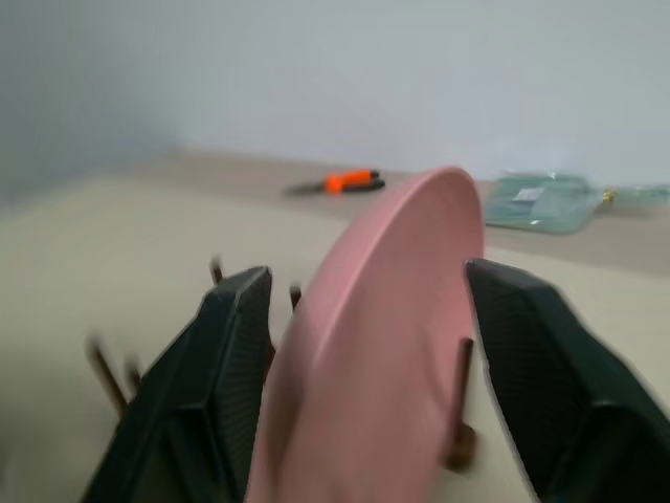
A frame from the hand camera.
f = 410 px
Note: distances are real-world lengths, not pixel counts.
How far are point (228, 429) and point (571, 323) from each other?
~0.058 m
How far off is point (228, 429) from whoever took this picture?
~0.064 m
What's the distance between point (573, 198) and point (219, 316)?
~0.487 m
